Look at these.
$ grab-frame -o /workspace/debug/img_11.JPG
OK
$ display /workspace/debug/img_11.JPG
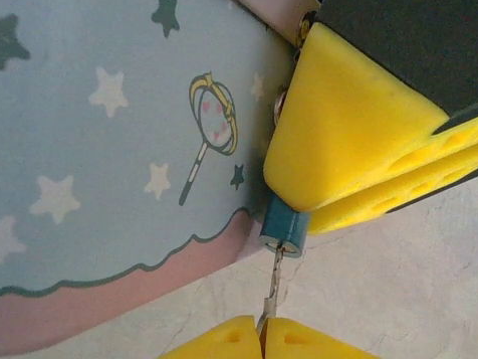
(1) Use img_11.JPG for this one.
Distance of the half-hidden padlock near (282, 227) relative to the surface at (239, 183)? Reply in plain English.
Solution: They're about 15 mm apart.
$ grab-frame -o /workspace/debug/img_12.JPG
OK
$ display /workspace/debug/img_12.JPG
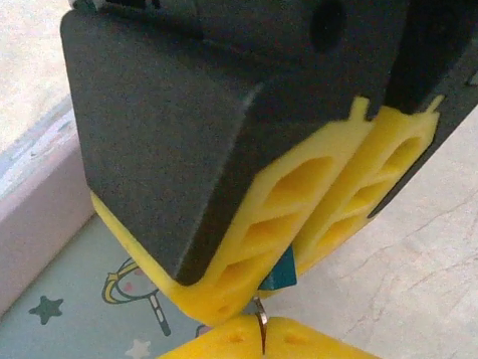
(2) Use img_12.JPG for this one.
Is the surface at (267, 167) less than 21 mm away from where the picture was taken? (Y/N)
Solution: N
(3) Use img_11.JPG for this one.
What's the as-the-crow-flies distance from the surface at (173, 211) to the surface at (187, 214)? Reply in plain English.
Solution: Roughly 4 mm.
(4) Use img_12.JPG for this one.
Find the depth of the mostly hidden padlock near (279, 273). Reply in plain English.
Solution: Looks like 81 mm.
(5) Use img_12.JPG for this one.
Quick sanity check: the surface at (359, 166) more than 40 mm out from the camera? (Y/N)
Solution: Y
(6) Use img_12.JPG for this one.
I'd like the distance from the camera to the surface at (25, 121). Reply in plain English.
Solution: Around 299 mm.
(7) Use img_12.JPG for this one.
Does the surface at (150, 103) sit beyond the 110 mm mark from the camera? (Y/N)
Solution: N
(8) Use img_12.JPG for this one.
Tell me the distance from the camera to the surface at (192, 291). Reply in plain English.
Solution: 67 mm, roughly.
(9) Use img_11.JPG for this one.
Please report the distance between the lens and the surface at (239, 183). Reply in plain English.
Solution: It's roughly 93 mm from the lens.
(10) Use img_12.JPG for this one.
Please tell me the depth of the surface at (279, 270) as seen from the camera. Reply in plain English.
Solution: 81 mm, roughly.
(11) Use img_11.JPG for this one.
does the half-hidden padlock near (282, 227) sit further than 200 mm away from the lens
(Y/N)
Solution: N
